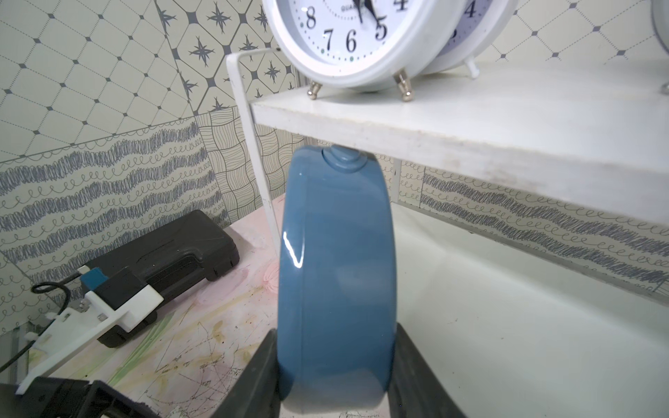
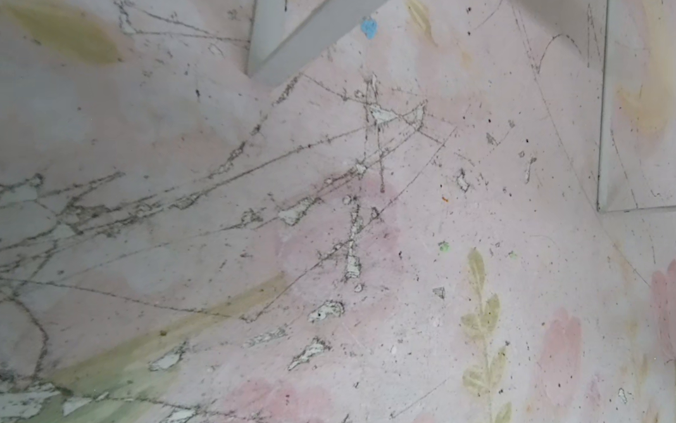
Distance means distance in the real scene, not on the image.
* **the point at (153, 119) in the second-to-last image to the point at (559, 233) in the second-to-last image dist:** 825 millimetres
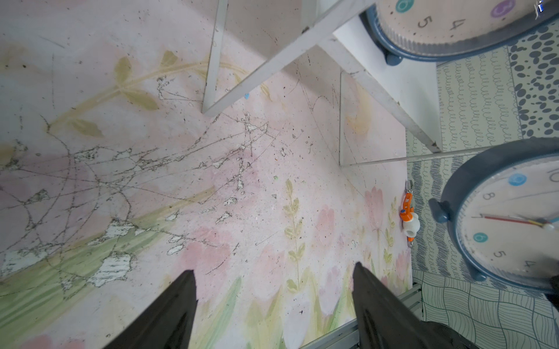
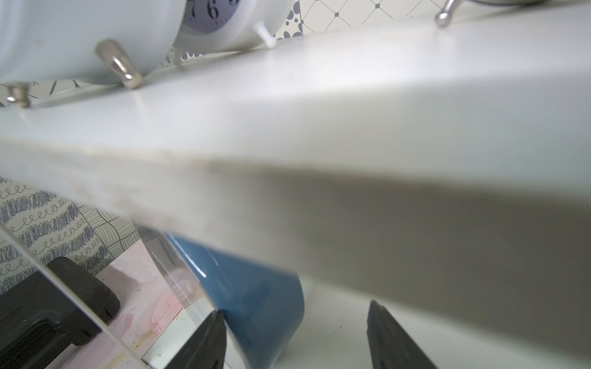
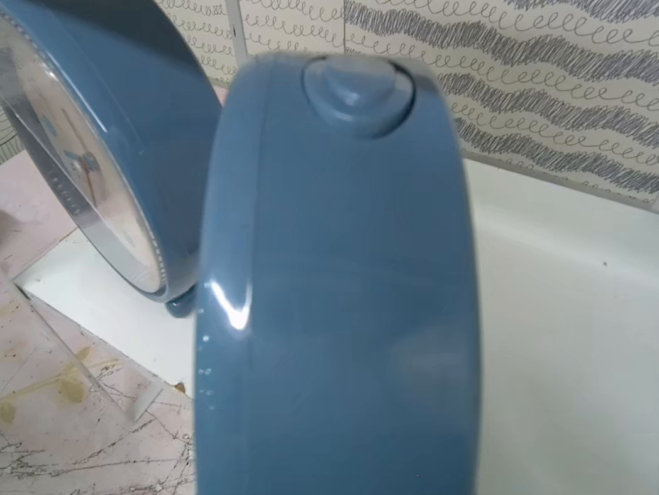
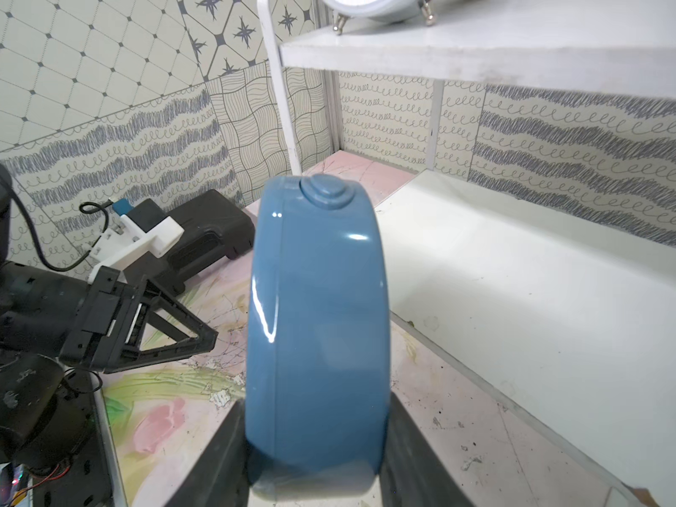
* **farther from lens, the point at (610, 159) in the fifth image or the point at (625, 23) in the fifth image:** the point at (610, 159) in the fifth image
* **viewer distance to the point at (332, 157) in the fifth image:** 62 millimetres
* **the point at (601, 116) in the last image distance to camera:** 450 millimetres
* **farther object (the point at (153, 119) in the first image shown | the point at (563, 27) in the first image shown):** the point at (153, 119) in the first image shown
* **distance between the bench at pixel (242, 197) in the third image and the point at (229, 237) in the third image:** 48 millimetres
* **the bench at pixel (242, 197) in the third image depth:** 249 millimetres
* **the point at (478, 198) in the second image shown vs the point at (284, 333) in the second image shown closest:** the point at (284, 333) in the second image shown
